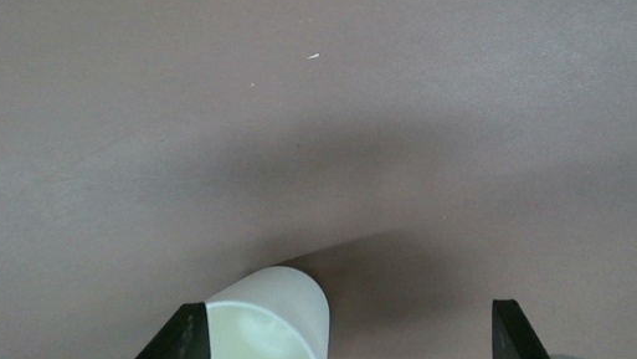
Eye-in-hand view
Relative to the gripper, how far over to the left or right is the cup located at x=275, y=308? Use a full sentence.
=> The side-to-side move that centers the gripper on the cup located at x=275, y=308 is 3.5 cm to the left.
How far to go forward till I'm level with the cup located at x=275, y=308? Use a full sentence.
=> Projected onto the approach axis, the distance from the fingertips to the cup located at x=275, y=308 comes to 4.3 cm.
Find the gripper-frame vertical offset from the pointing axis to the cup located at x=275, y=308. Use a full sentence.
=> Relative to where the jaws point in the wrist view, the cup located at x=275, y=308 is 2.1 cm down.
